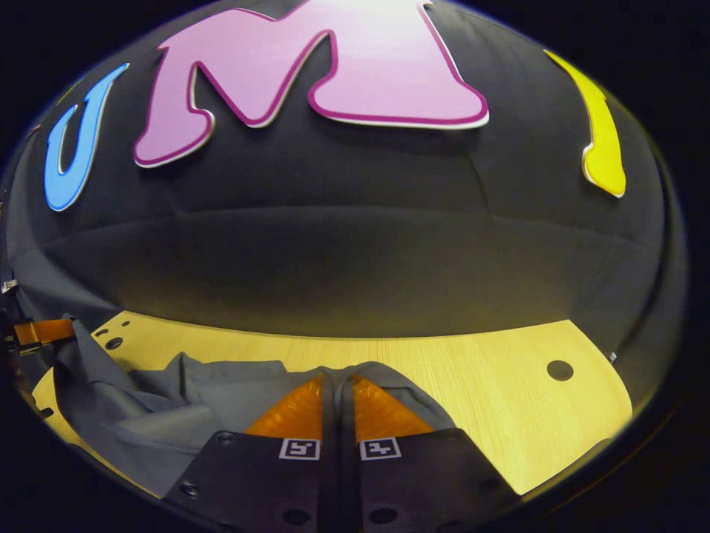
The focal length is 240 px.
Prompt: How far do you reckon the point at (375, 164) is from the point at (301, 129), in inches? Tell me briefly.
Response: The point at (375, 164) and the point at (301, 129) sit about 2.8in from each other.

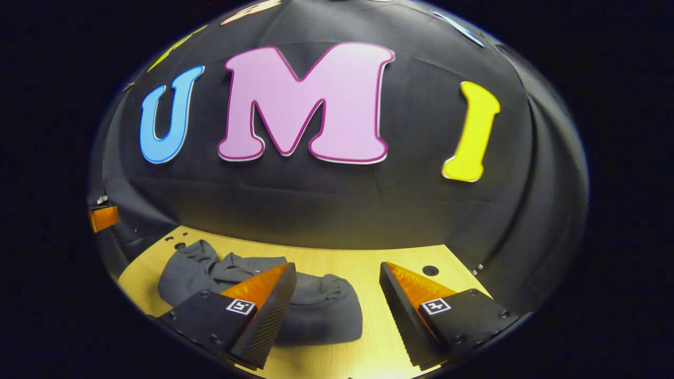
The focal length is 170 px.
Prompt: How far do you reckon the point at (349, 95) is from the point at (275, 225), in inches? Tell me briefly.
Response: The point at (349, 95) and the point at (275, 225) sit about 15.5in from each other.

